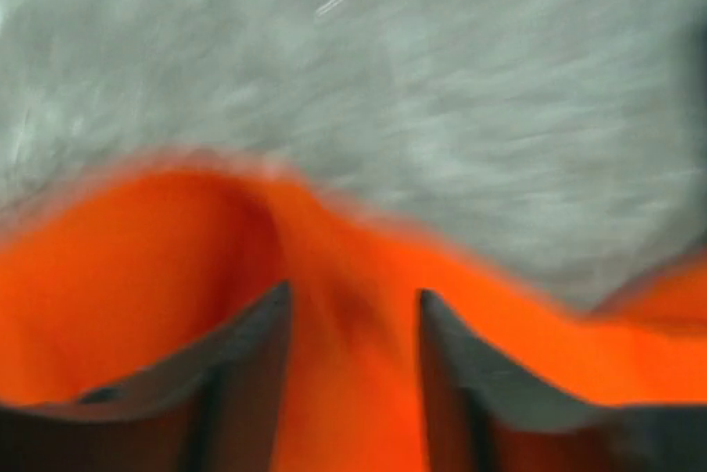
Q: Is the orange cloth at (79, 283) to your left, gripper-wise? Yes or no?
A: Yes.
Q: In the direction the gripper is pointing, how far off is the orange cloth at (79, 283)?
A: 3cm.
